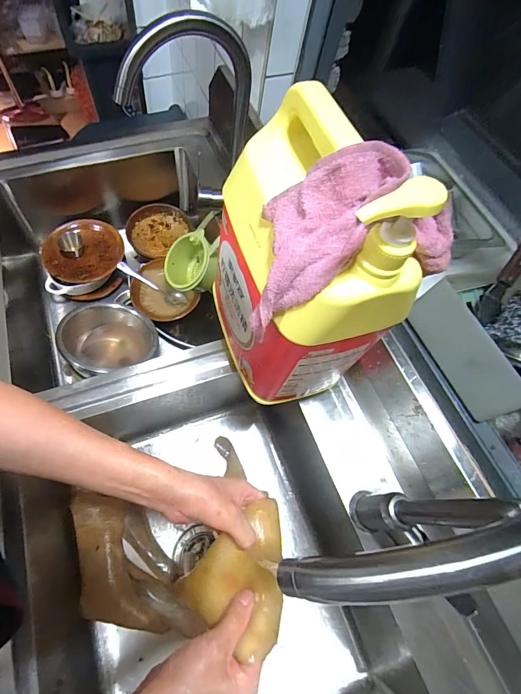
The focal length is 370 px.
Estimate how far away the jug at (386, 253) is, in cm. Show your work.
Edges: (439, 181), (256, 402)
Actual size ≈ 32.8 cm
Apparent size = √((439 - 256)² + (402 - 181)²) = 287 px
Depth = focal length · actual size / apparent size = 370 · 32.8 / 287 = 42.3 cm
